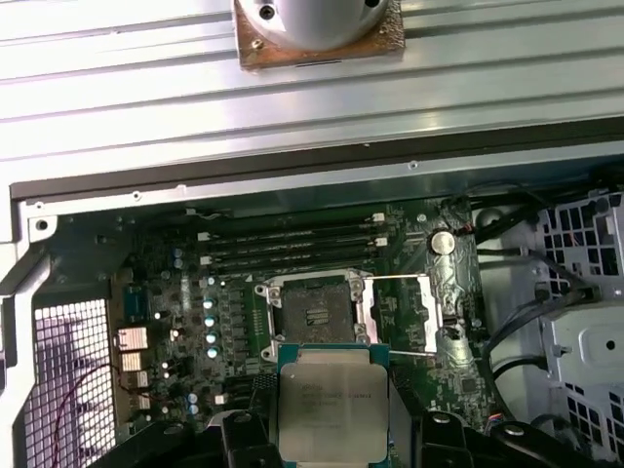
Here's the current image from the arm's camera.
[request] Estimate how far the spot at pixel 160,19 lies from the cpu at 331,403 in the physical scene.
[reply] The distance is about 15.3 inches.
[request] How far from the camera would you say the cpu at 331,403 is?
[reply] The camera is 5.9 inches from the cpu at 331,403.
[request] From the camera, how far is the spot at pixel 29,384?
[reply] Looks like 7.9 inches.
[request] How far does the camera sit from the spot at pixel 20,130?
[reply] Roughly 14.5 inches.
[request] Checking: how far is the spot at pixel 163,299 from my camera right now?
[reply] 13.2 inches from the camera.
